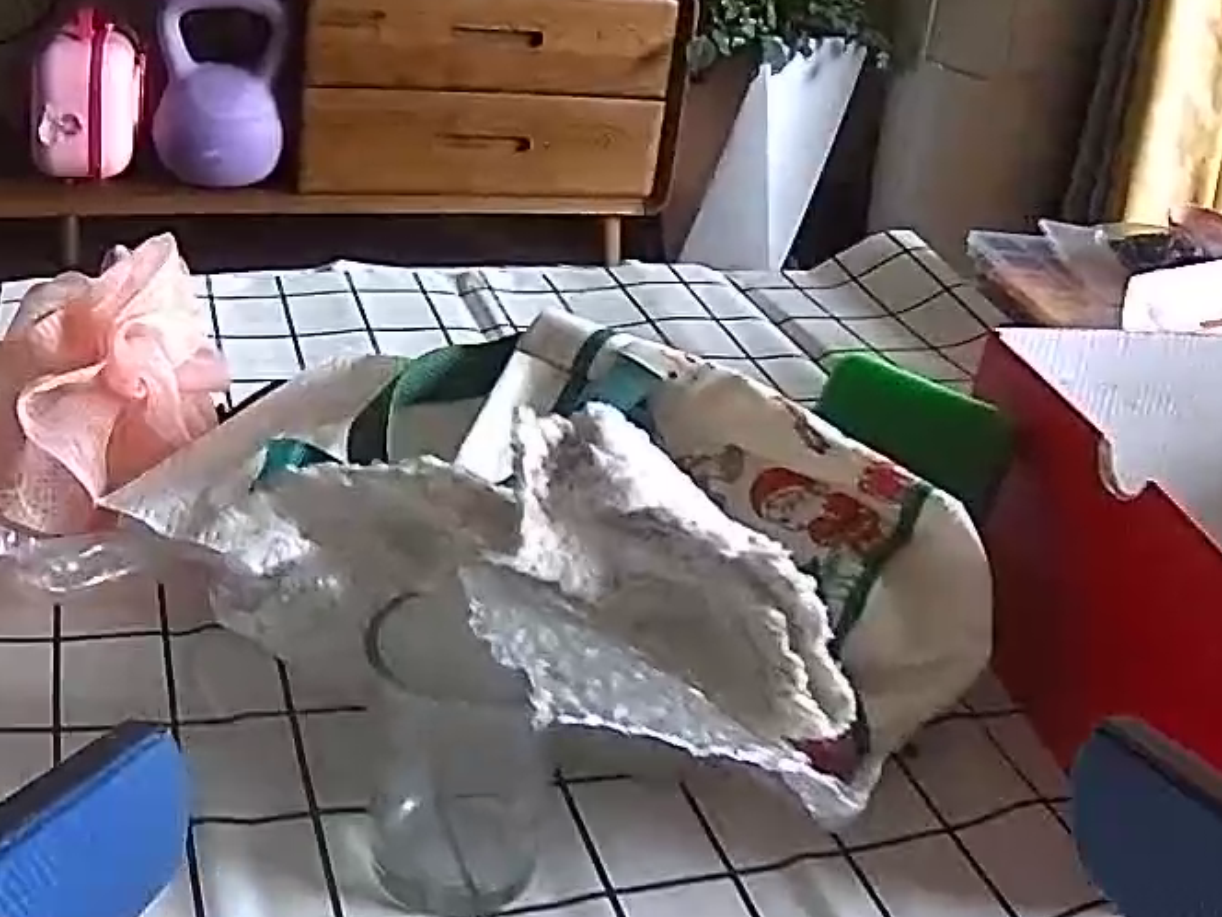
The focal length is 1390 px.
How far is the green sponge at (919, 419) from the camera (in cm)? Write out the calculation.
True size ~ 7.6 cm
Edges: (827, 357), (1004, 477)
Size in the image = sqrt((1004 - 827)**2 + (477 - 357)**2) = 214 px
Depth = focal length * true size / size in the image = 1390 * 7.6 / 214 = 49.4 cm
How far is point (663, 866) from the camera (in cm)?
38.5
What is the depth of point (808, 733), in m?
0.347
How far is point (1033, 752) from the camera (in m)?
0.450
